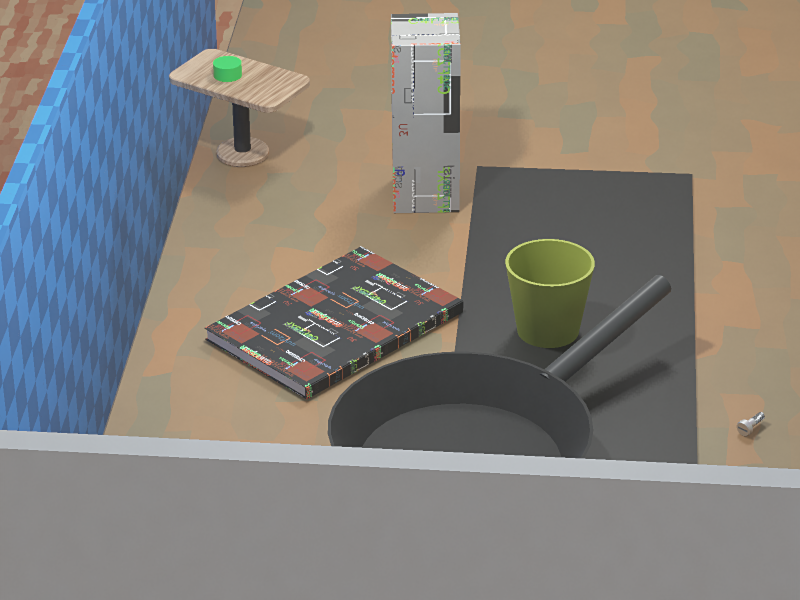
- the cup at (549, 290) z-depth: 8 feet.
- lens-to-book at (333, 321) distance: 8 feet.
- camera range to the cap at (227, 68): 9 feet.
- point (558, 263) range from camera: 8 feet.
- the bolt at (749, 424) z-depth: 8 feet.
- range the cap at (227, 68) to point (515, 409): 2 feet.
